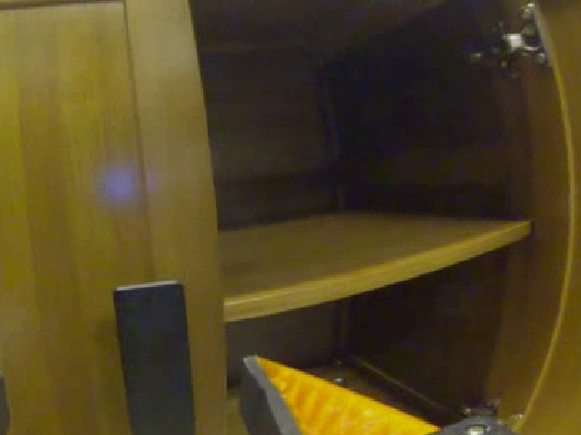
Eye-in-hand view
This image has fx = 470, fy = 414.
closest to lens, the black bar handle at (x=156, y=387) or the point at (x=443, y=412) = black bar handle at (x=156, y=387)
closest to lens, the point at (x=47, y=250) or the point at (x=384, y=56) = point at (x=47, y=250)
the point at (x=200, y=141) z-depth (cm) = 21
